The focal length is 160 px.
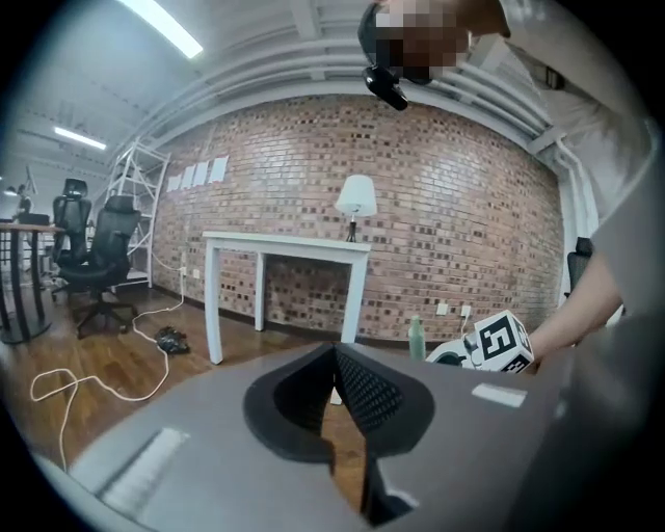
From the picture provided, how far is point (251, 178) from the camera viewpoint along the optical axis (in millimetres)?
1253

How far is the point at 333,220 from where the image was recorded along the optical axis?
1191 millimetres

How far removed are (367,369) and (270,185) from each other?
1.49m

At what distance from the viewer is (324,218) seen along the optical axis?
1.20 m

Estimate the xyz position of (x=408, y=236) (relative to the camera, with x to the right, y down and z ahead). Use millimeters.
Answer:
(594, -221, 1132)

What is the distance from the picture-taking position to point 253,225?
4.155 ft

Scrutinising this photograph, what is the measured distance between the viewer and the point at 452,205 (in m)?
1.08

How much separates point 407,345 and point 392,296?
1.488ft

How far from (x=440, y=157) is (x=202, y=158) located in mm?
2531

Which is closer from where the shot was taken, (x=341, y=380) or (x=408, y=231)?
(x=341, y=380)

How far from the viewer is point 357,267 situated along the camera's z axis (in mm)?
584

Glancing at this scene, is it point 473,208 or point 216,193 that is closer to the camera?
point 473,208

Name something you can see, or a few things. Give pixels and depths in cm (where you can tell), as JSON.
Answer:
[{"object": "white-shaded lamp", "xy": [357, 195], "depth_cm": 69.9}, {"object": "black office chair", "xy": [98, 260]}]

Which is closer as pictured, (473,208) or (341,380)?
(341,380)

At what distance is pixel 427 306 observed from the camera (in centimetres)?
113.6

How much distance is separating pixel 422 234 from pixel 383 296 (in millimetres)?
579

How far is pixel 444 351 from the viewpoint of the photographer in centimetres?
22.9

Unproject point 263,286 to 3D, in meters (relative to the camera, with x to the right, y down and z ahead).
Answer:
(-0.563, 0.177, 1.217)
